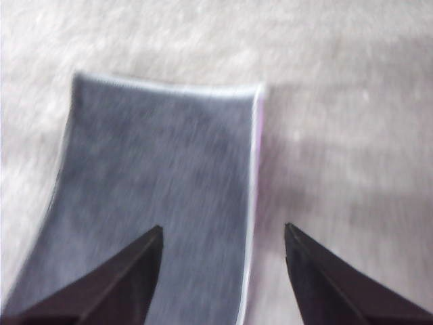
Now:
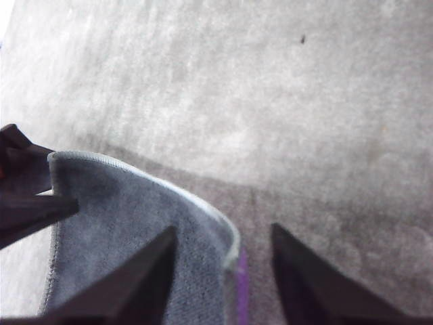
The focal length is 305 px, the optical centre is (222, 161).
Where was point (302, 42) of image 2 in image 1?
out of view
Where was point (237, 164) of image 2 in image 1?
[241, 73]
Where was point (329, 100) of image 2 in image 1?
[309, 26]
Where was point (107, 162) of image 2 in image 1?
[123, 83]
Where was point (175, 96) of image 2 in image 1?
[186, 33]
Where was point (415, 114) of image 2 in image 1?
[360, 29]
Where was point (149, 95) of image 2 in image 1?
[160, 34]
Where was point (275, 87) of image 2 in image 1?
[271, 21]
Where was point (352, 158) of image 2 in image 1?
[323, 57]
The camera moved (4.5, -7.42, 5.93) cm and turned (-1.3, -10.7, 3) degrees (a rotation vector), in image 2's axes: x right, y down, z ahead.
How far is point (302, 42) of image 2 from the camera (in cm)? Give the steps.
In image 1: out of view, so can't triangulate
Depth: about 14.9 cm
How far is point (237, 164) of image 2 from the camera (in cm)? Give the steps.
In image 1: (241, 73)
Lens distortion: small
With the camera's turn undone = (241, 73) rotated by (1.3, 10.7, -3) degrees = (295, 60)
Disparity in y = 60 - 164 = -104 px
Pixels from centre = 60 - 161 = -101 px
Depth = (focal length * move down - pixels from centre * move ahead) / disparity = (305 * (-7.42) - (-101) * 5.93) / (-104) = (-2263.1 - (-598.93)) / (-104) = -1664.17 / (-104) = 16.0 cm
